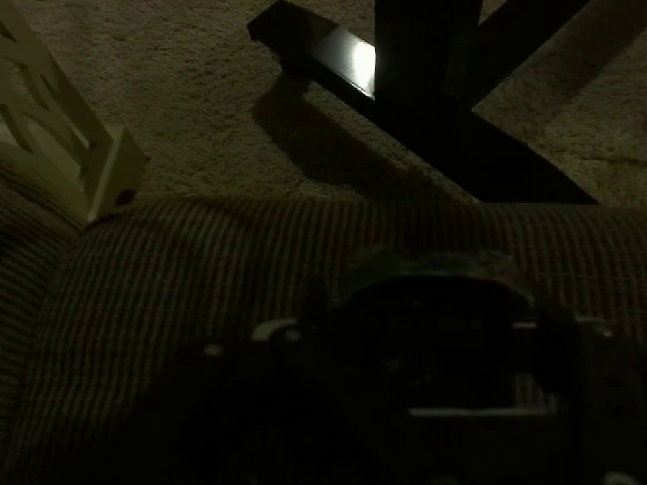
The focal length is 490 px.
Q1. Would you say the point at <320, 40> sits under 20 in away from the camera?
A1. nope

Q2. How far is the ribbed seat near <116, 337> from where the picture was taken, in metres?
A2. 0.237 m

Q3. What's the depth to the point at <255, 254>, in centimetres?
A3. 24.9 cm

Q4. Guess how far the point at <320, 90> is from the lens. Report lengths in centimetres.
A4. 86.1 cm

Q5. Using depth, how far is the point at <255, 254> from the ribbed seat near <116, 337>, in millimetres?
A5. 77 mm

